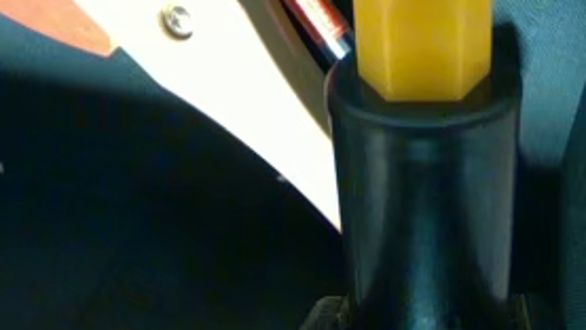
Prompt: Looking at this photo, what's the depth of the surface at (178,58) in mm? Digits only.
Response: 166

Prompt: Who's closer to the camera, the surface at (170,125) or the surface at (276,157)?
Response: surface at (276,157)

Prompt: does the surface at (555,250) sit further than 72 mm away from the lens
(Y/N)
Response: Y

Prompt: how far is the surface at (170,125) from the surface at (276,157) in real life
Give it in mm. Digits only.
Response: 48

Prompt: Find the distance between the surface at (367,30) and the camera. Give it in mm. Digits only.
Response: 75

